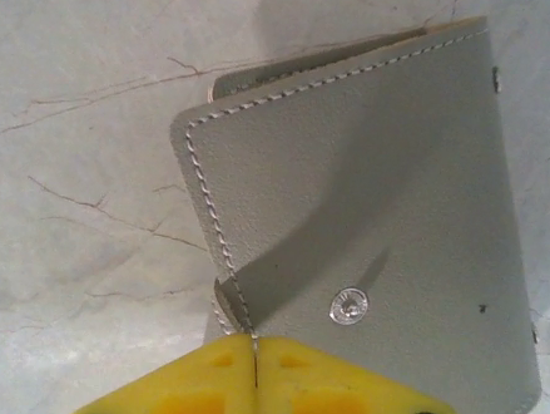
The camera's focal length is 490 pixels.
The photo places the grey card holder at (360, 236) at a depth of 11.1 cm.
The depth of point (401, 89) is 10.9 cm.
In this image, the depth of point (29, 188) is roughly 11.0 cm.
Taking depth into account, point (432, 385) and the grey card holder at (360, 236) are 4.5 cm apart.
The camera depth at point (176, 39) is 11.1 cm.
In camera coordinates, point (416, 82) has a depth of 11.0 cm.
